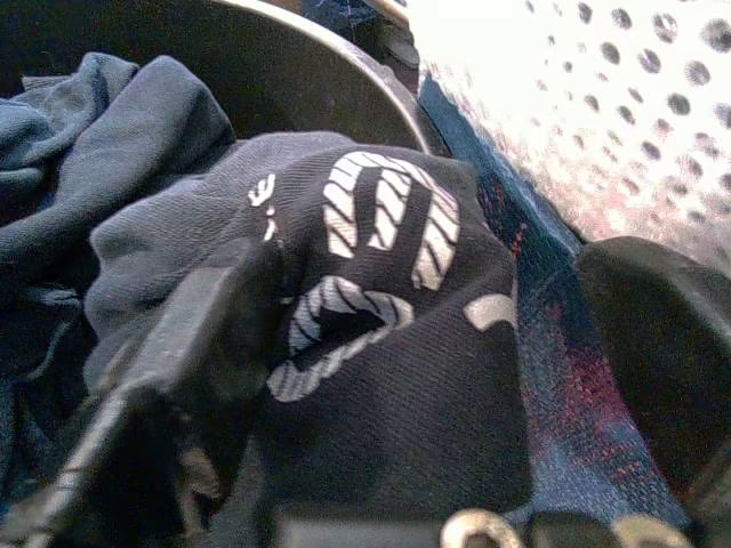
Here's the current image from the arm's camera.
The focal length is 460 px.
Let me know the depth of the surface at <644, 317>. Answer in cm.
7.9

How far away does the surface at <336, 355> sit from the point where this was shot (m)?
0.091

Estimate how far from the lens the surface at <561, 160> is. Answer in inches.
5.1

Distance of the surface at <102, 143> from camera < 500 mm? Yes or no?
Yes

